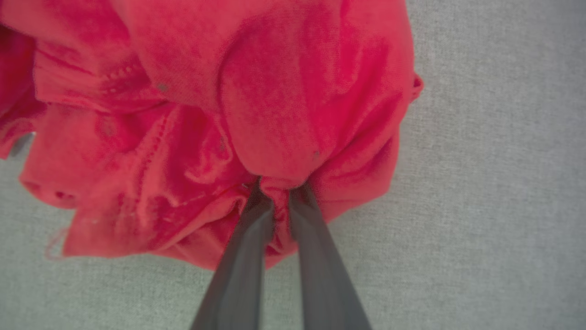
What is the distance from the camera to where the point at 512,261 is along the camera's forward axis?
122 millimetres

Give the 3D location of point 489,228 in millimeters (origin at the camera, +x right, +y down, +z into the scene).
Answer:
(111, 40, 121)

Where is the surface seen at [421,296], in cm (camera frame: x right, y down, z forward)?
(7.3, 7.8, 12.3)

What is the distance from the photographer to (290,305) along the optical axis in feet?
0.40

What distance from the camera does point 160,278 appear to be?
122mm

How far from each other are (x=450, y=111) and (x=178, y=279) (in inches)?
6.90

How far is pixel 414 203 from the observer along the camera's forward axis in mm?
120

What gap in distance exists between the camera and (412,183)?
0.12 m

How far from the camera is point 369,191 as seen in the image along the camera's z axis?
0.358ft

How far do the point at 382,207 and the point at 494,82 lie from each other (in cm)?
9.5

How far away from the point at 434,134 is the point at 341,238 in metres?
0.07

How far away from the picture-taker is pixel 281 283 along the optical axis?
0.12m

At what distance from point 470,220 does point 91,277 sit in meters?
0.22

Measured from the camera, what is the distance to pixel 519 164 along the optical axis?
0.397 feet

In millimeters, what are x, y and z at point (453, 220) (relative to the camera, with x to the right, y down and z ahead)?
(89, 35, 121)

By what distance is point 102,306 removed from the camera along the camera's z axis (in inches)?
4.94

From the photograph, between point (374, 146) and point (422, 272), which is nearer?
point (374, 146)

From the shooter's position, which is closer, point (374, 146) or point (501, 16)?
point (374, 146)

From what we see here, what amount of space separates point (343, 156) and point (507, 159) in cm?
9.9

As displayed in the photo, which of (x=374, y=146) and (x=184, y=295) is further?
(x=184, y=295)

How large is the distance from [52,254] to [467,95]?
25.8cm
